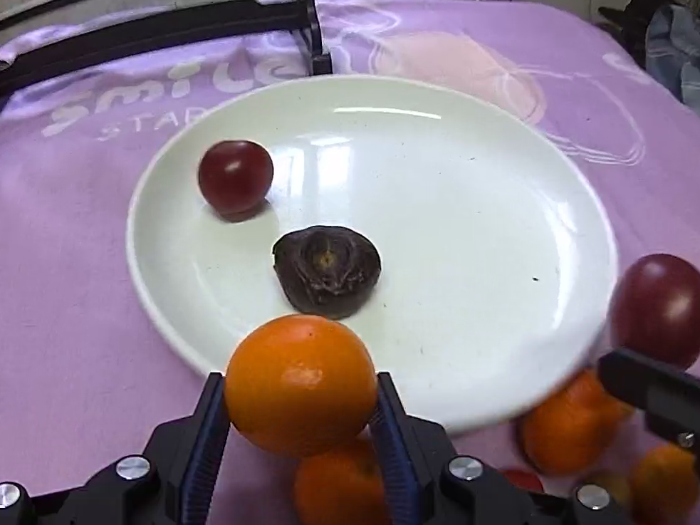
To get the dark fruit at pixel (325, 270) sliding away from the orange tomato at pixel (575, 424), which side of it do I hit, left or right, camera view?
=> Right.
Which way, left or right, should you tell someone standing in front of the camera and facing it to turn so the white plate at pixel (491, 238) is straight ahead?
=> Left.
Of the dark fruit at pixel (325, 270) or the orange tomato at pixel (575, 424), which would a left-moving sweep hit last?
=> The dark fruit.
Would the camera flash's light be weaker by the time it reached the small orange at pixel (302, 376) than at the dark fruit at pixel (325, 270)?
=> No.
